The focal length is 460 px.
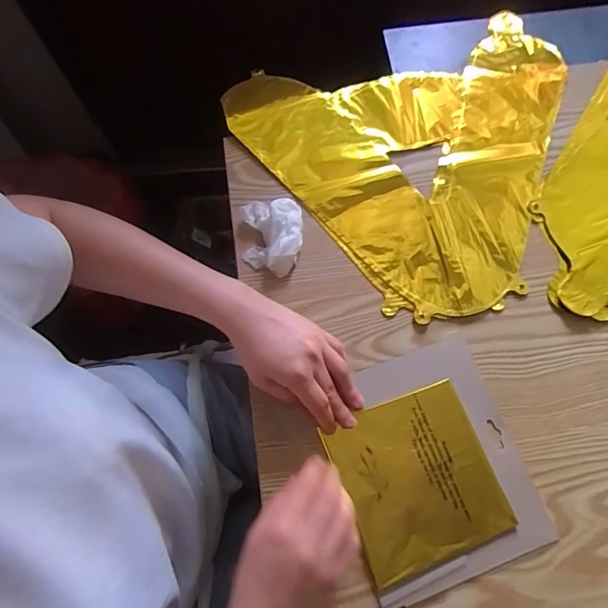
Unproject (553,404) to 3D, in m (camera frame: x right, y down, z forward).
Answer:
(0.236, 0.096, 0.431)

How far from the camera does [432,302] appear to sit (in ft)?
1.499

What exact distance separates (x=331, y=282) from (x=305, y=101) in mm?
227

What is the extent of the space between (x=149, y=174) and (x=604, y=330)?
1286 millimetres

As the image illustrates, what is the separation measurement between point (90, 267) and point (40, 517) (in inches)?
8.98

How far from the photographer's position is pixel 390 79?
533mm

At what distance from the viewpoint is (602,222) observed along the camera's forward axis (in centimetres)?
48.8

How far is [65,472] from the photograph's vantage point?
0.255 meters

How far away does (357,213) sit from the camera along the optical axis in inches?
19.09

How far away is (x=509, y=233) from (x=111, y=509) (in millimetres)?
437

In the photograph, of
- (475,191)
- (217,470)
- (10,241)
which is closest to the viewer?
(10,241)

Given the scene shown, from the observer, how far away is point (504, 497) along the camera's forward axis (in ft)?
1.313

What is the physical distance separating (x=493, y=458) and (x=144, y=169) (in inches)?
50.83

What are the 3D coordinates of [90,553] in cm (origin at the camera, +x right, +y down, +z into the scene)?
(-12.0, 14.0, 25.6)

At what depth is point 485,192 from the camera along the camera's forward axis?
1.614 ft

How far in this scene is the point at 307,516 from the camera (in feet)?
1.104

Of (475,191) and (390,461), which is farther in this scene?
(475,191)

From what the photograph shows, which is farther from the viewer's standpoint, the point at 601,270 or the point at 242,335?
the point at 601,270

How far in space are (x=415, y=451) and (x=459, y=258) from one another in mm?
200

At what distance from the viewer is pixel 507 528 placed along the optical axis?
0.394 m

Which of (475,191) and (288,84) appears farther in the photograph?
(288,84)

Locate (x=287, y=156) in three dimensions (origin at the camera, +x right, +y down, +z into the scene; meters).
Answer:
(-0.018, -0.163, 0.502)

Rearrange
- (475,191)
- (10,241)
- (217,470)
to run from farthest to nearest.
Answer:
(217,470) → (475,191) → (10,241)
